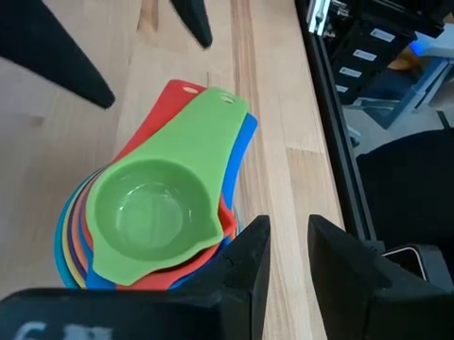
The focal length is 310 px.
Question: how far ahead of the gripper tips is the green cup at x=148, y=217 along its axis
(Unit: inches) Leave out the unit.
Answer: 1.3

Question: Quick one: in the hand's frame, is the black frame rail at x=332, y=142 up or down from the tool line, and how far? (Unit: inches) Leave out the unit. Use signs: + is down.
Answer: 0.9

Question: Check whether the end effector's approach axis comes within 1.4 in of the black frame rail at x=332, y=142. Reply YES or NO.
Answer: NO

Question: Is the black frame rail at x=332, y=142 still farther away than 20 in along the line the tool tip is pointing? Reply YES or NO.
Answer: NO

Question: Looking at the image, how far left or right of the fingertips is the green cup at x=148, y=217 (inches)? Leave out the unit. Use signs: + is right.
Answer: -2.5

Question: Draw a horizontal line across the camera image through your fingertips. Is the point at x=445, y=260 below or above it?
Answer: below

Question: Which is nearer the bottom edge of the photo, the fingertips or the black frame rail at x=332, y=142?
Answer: the fingertips

